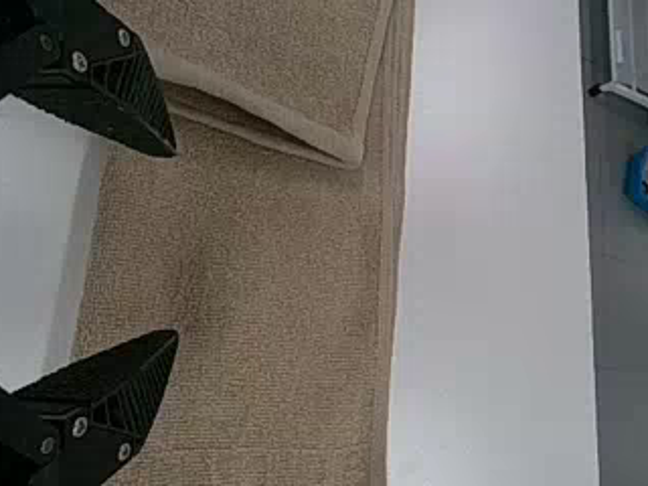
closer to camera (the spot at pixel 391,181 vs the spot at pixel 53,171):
the spot at pixel 53,171
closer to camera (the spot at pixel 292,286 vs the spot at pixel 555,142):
the spot at pixel 292,286
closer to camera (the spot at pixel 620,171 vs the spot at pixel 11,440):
the spot at pixel 11,440
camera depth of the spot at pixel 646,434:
1522 mm
